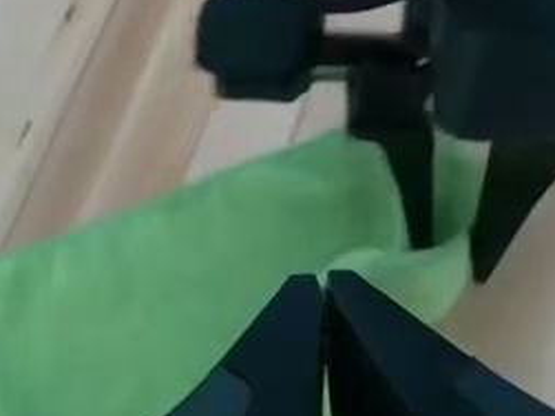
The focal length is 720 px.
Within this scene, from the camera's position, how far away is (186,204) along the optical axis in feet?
1.146

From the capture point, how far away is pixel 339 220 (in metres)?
0.339

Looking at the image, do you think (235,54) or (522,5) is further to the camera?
(235,54)

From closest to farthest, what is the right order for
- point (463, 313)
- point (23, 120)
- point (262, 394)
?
point (262, 394)
point (463, 313)
point (23, 120)

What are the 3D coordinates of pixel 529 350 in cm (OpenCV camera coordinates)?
(10.6, 6.0, 30.9)

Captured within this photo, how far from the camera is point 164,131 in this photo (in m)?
0.367

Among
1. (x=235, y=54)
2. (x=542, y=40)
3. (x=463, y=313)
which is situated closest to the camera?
(x=542, y=40)

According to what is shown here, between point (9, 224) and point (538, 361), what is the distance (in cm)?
25.4

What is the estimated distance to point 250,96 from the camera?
0.777 ft

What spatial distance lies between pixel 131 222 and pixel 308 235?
0.284ft

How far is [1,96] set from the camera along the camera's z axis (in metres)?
0.385

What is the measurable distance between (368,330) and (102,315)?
0.266m

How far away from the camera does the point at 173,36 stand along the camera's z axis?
0.390m

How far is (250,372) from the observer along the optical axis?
73mm

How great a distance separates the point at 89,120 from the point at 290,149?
109mm

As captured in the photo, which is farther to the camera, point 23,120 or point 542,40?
point 23,120

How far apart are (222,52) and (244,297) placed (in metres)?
0.134

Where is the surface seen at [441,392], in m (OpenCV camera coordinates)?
(0.015, 0.017, 0.069)

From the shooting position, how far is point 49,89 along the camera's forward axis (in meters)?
0.384

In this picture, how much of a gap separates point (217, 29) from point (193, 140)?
0.136 meters

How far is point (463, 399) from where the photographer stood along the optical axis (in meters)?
0.067

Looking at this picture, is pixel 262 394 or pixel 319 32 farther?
pixel 319 32

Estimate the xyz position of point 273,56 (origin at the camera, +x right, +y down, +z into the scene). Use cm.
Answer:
(-0.2, -4.9, 22.8)
